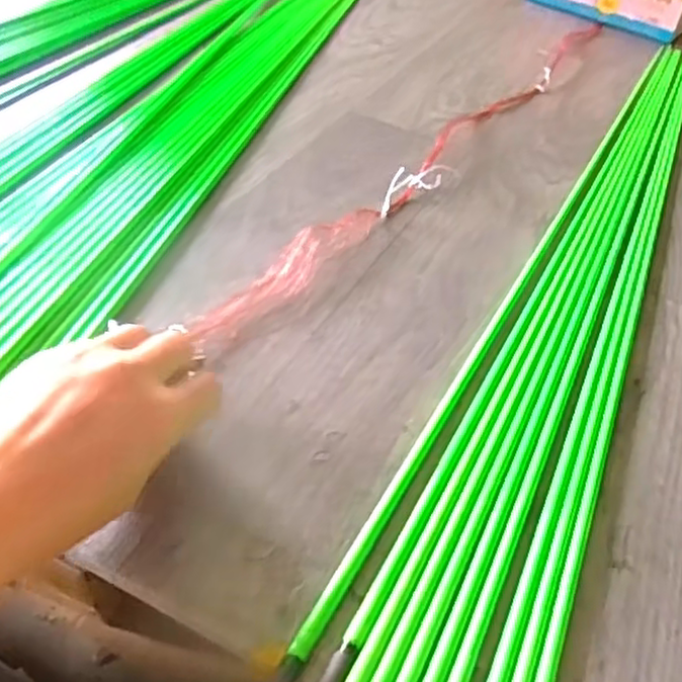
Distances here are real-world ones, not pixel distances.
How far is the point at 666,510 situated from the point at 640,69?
0.620 meters

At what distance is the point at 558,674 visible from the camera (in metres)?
0.295

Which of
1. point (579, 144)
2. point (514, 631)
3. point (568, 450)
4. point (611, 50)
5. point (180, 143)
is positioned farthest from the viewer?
point (611, 50)

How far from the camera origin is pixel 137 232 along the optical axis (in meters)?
0.501

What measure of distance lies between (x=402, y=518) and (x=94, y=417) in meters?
0.153

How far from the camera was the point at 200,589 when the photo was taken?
0.311m

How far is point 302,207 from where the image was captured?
21.59 inches

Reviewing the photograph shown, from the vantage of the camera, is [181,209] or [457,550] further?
[181,209]

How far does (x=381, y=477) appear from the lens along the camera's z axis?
367 millimetres

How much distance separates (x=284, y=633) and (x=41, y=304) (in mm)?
254

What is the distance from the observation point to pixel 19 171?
0.547m

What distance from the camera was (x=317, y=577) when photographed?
1.053 feet

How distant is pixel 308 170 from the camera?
58.5cm

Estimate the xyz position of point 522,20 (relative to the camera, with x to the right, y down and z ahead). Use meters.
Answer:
(0.233, -0.411, 0.904)

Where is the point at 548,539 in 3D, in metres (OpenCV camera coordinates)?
(0.101, 0.097, 0.343)

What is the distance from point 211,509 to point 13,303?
0.190 metres

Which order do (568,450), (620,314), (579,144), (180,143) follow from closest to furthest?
1. (568,450)
2. (620,314)
3. (180,143)
4. (579,144)

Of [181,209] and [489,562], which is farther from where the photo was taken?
[181,209]

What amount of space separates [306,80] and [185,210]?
26.8 centimetres

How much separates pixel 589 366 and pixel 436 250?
14.4 centimetres

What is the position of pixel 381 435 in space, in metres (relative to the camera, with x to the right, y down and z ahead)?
(0.022, 0.052, 0.384)

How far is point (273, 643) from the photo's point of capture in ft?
0.964
